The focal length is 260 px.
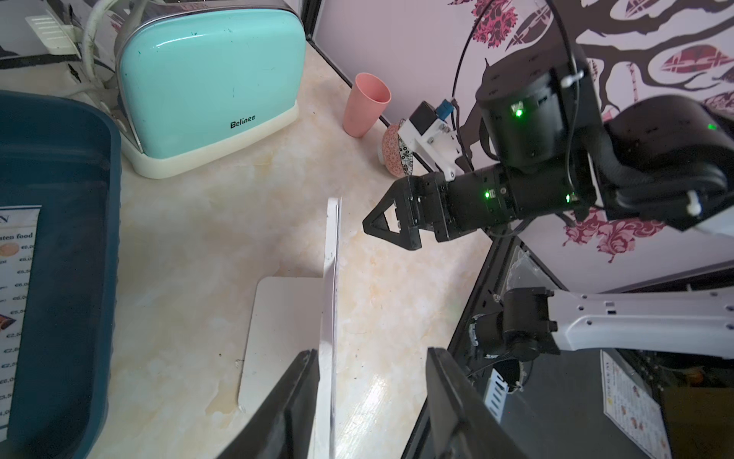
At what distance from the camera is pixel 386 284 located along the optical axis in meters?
0.453

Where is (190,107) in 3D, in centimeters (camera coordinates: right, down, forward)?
(-21.5, -12.7, 30.9)

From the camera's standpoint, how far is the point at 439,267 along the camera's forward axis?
0.523 metres

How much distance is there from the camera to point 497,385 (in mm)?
454

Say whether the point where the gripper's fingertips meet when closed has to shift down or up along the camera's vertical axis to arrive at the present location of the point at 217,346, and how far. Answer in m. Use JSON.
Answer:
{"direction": "down", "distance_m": 0.091}

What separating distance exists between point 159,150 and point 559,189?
1.445ft

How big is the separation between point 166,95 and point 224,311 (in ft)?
0.796

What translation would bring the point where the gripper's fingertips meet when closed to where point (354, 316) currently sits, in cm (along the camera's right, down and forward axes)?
(-2.3, 9.0, 30.5)

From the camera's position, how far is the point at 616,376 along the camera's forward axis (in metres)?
0.610

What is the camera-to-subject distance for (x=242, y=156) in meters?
0.435

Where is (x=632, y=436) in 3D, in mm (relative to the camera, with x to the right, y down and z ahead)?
(559, 431, 545)

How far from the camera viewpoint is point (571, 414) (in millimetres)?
499

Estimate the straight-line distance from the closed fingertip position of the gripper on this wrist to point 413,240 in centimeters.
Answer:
16.5

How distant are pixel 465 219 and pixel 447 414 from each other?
209 millimetres

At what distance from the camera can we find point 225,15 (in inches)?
11.15

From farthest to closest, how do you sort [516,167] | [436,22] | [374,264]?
[436,22] → [374,264] → [516,167]

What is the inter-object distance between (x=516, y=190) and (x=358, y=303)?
0.916 feet

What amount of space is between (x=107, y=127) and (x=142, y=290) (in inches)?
7.06

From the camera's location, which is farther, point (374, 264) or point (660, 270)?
point (660, 270)

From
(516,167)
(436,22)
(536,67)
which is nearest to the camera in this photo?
(536,67)

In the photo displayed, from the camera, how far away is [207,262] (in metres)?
0.342

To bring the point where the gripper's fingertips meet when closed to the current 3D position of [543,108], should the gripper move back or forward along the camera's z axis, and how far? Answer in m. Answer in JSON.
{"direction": "forward", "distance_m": 0.088}

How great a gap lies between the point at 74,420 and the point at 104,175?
25.2 centimetres

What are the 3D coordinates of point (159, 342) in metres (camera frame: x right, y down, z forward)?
(-0.235, 0.127, 0.286)

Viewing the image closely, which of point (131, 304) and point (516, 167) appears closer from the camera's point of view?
point (516, 167)

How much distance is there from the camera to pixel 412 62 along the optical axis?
0.610 metres

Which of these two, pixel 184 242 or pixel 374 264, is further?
pixel 374 264
